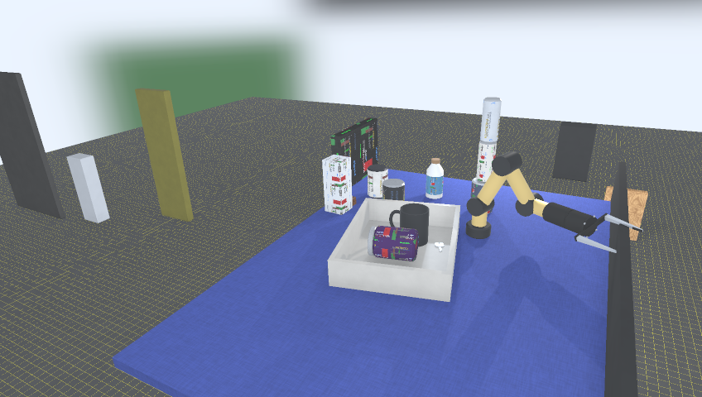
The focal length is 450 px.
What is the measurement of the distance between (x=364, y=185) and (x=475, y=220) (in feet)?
1.794

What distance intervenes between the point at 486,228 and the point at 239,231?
6.298 ft

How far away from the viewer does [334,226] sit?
1.445 meters

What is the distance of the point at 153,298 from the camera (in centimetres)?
223.5

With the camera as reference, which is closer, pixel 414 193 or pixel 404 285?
pixel 404 285

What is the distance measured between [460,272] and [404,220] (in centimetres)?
21.6

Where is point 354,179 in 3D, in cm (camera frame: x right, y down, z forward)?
(2.3, -12.2, 280.4)

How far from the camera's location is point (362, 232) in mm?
1389

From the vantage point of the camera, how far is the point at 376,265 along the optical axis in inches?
42.38

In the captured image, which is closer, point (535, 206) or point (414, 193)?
point (535, 206)

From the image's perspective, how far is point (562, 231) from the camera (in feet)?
4.486

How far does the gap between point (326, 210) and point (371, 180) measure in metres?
0.202

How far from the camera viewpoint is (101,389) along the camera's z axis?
5.584 feet

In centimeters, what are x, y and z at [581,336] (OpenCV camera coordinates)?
(48.2, 28.8, 93.9)

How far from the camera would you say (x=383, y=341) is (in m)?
0.941

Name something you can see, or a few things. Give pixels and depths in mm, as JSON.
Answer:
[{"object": "can", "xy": [485, 160], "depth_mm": 1424}, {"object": "mug", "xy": [414, 220], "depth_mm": 1265}, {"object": "jar", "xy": [393, 242], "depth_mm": 1190}]

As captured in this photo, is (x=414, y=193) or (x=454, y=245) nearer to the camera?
(x=454, y=245)

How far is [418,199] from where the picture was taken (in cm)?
162.0
